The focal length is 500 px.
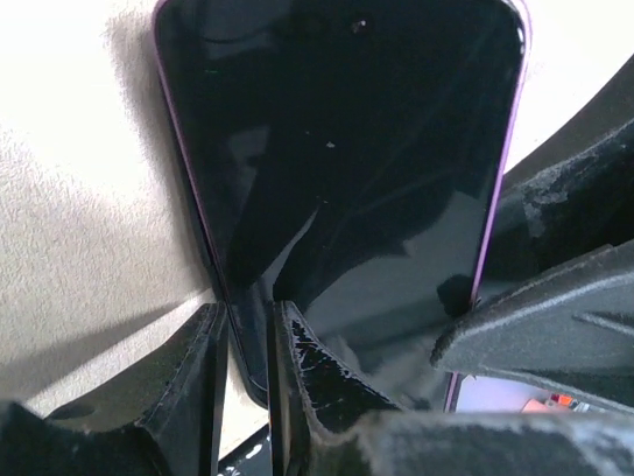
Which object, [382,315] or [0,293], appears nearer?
[0,293]

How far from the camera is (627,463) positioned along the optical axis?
33mm

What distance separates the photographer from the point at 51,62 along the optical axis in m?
0.097

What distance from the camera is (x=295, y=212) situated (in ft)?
0.424

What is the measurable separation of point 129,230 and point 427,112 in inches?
3.10

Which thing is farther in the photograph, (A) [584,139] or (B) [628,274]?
(A) [584,139]

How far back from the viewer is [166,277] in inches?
5.64

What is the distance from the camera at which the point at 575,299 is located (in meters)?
0.125

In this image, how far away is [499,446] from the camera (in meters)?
0.033

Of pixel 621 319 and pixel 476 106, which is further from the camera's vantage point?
pixel 621 319

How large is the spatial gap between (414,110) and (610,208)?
0.098 metres

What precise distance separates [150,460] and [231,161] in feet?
0.245

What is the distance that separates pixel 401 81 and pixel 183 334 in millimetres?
72

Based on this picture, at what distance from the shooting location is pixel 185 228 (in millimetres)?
142

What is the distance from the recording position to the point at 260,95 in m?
0.107

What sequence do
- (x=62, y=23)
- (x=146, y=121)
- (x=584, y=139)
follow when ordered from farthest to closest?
1. (x=584, y=139)
2. (x=146, y=121)
3. (x=62, y=23)

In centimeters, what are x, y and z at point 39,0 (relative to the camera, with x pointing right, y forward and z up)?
(-5.4, 9.0, 4.6)

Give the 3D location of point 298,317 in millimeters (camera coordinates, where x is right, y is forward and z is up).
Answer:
(-5, 125, -20)

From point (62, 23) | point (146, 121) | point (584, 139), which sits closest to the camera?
point (62, 23)

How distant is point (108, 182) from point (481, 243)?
0.096m

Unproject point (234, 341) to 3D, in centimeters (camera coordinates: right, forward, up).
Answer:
(-2.9, 17.0, -3.5)

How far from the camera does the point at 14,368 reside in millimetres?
117

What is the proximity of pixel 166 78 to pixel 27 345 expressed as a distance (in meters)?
0.073
